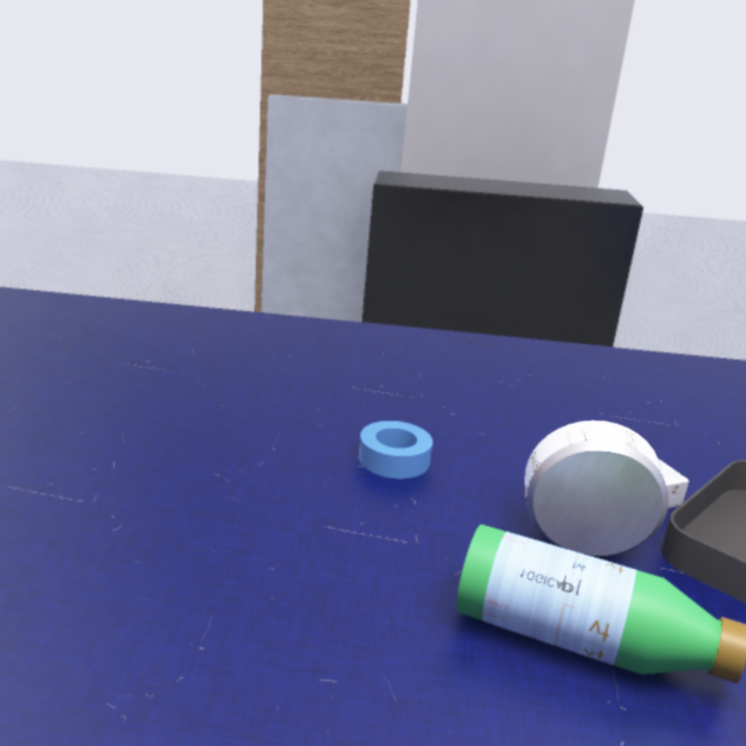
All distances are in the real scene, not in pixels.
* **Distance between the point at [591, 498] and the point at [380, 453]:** 0.156 metres
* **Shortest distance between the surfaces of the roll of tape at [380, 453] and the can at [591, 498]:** 0.084 metres
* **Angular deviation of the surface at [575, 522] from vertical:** 0 degrees
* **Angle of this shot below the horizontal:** 24 degrees
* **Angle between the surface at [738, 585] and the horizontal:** 90 degrees
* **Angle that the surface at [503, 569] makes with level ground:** 43 degrees
